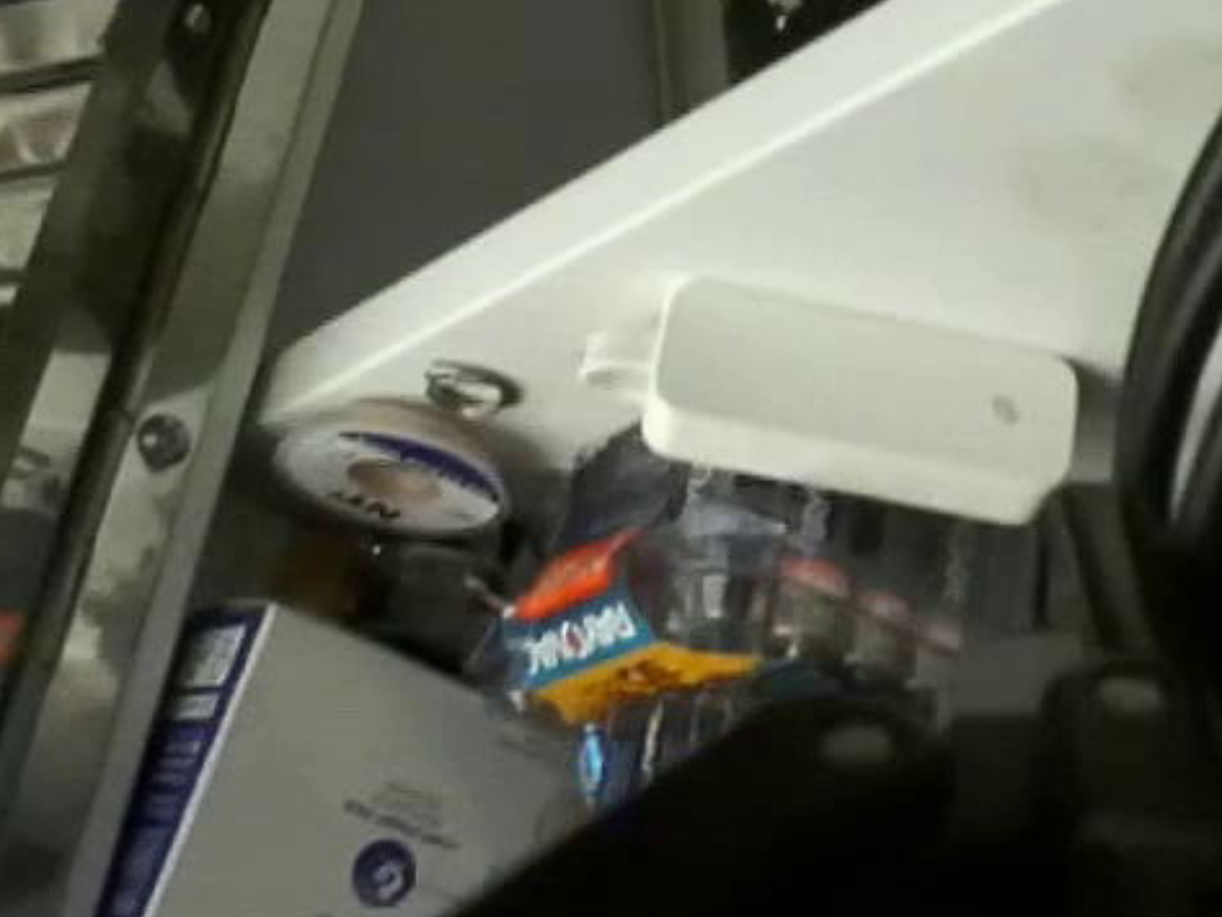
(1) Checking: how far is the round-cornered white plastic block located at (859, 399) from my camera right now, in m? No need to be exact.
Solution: 0.31
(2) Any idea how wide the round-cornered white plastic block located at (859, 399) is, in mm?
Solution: 31
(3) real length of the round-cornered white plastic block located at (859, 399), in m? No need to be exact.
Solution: 0.08
